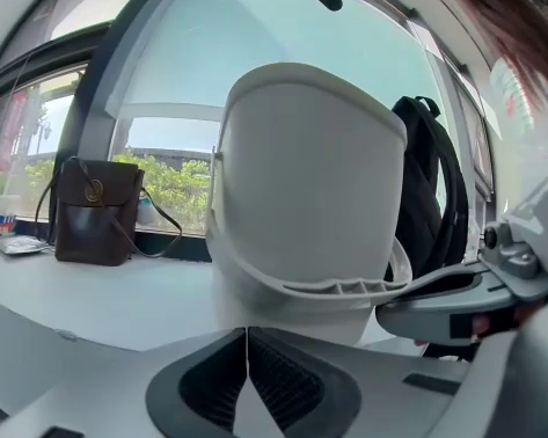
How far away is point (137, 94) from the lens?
1.172 ft

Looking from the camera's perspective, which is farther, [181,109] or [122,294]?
[181,109]

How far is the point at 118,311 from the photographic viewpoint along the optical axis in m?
0.111

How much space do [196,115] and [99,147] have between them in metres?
0.264

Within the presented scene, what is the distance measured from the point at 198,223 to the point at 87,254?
273 millimetres

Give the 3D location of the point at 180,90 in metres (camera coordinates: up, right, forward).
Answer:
(0.370, -0.243, 0.397)

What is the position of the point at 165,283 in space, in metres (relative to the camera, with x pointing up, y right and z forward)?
(-0.089, -0.152, 0.204)

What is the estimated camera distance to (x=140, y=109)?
361 mm

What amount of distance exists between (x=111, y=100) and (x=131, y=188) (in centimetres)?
31.0

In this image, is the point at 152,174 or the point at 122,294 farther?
the point at 152,174

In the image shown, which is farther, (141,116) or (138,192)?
(141,116)

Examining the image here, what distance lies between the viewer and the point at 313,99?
0.112m

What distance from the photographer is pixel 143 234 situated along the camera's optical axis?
12.02 inches

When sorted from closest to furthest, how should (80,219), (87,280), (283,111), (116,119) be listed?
1. (283,111)
2. (87,280)
3. (80,219)
4. (116,119)

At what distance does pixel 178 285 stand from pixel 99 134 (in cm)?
42.6

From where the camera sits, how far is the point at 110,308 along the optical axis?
109 mm

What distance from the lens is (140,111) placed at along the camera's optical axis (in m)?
0.361

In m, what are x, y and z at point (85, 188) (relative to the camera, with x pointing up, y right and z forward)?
(0.067, -0.320, 0.200)

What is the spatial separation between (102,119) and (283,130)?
498mm

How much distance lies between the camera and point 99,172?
218mm

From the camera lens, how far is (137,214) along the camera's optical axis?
10.53 inches

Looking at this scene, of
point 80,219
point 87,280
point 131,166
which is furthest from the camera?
point 131,166

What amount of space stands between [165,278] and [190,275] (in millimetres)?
47
